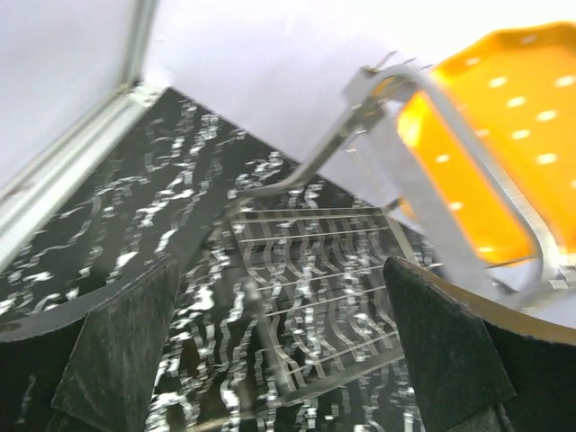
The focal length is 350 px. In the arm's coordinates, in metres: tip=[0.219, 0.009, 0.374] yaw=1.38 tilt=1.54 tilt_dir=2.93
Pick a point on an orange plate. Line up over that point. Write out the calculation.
Orange plate: at (510, 83)
Where the gripper would land: (132, 409)
Gap right in the picture: about 0.181 m
Gap up in the picture: about 0.199 m
Picture right, in the arm's axes = (cos(yaw), sin(yaw)) = (cos(1.38), sin(1.38)) = (0.190, 0.982)
Picture up, in the arm's axes = (-sin(yaw), cos(yaw)) = (-0.982, 0.190)
Move = gap right * picture right + gap up * picture up = 0.181 * (0.190, 0.982) + 0.199 * (-0.982, 0.190) = (-0.161, 0.216) m
Target = tip + move = (0.219, 0.009) + (-0.161, 0.216) = (0.058, 0.225) m
Distance to move = sqrt((-0.161)^2 + 0.216^2) = 0.269 m
Already lined up (within 0.02 m)? 0.269 >= 0.02, so no
